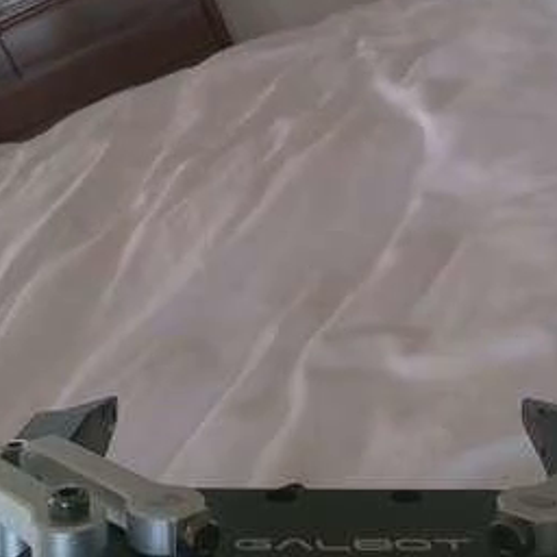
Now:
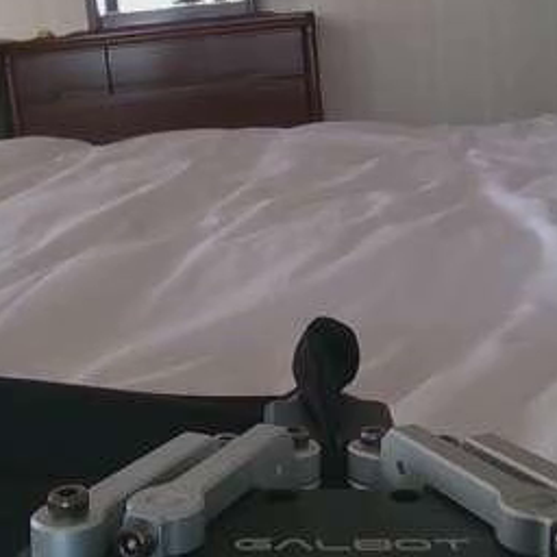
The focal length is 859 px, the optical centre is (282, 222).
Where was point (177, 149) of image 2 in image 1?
[95, 126]
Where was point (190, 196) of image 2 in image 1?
[117, 179]
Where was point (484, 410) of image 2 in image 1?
[389, 317]
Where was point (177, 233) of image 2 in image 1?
[114, 224]
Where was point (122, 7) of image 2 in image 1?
out of view
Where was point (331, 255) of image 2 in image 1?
[248, 206]
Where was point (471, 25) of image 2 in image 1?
out of view
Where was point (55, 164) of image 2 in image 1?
out of view
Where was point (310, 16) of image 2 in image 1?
out of view
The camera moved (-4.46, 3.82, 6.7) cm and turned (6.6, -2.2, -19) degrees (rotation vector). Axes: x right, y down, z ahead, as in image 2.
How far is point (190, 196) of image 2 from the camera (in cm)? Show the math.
Match in image 1: (117, 179)
Lens distortion: small
Without the rotation = (117, 179) rotated by (-6.6, 2.2, 19) degrees = (157, 231)
Parallax in y = 231 − 196 = 35 px
Pixels from centre = 231 − 222 = 9 px
Depth = (focal length × move down − pixels from centre × move ahead) ÷ parallax = (859 × 3.82 − 9 × 6.7) ÷ 35 = (3281.38 − 60.3) ÷ 35 = 3221.08 ÷ 35 = 92.0 cm
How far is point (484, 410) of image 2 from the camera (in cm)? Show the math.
Match in image 1: (389, 317)
Lens distortion: small
Without the rotation = (389, 317) rotated by (-6.6, 2.2, 19) degrees = (370, 454)
Parallax in x = 370 − 484 = -114 px
Pixels from centre = 370 − 282 = 88 px
Depth = (focal length × move right − pixels from centre × move ahead) ÷ parallax = (859 × (-4.46) − 88 × 6.7) ÷ (-114) = (-3831.14 − 589.6) ÷ (-114) = -4420.74 ÷ (-114) = 38.8 cm
